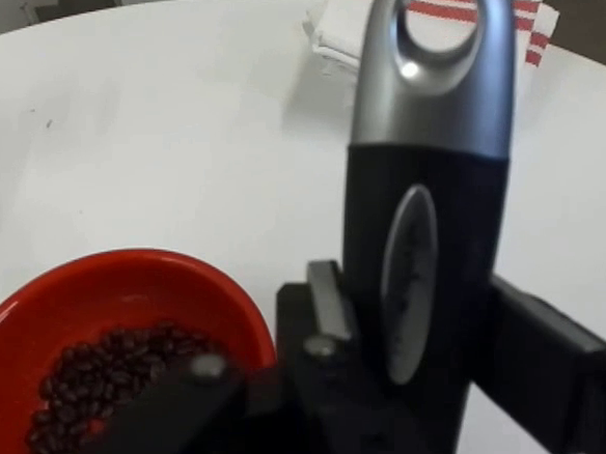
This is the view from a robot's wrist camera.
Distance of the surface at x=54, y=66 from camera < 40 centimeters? No.
